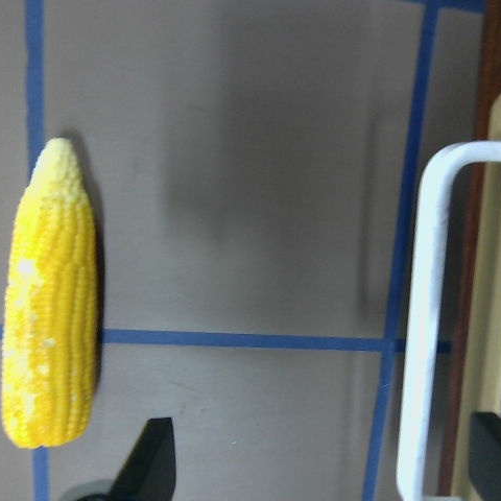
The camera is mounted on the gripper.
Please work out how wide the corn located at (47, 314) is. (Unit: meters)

around 0.061 m

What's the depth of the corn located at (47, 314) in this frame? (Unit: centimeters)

around 27.4 cm

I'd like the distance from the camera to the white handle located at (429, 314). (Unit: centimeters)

around 19.3 cm

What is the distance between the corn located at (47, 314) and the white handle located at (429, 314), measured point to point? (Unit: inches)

around 8.2 in

